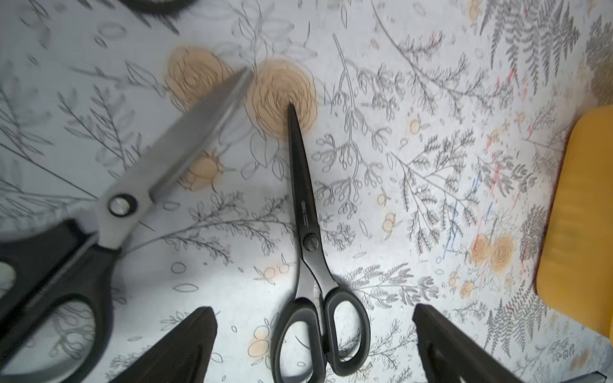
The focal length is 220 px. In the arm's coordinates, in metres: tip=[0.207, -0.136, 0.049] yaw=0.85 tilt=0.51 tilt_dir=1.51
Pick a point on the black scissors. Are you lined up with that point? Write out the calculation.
Black scissors: pixel (298, 310)
Spot straight below the gripper: (283, 269)
Gap right in the image ≈ 0.006 m
Gap up in the image ≈ -0.022 m
Image right, in the arm's axes = (cos(yaw), sin(yaw)) = (cos(0.85), sin(0.85)) = (0.660, 0.751)
Image up, in the arm's axes = (-sin(yaw), cos(yaw)) = (-0.751, 0.660)
Move = gap right × image right + gap up × image up = 0.006 × (0.660, 0.751) + (-0.022) × (-0.751, 0.660) = (0.020, -0.010) m
New position = tip + move = (0.207, -0.136) + (0.020, -0.010) = (0.227, -0.146) m
Distance to move = √(0.020² + (-0.010)²) = 0.022 m
Lined up (within 0.02 m)? 0.022 ≥ 0.02, so no
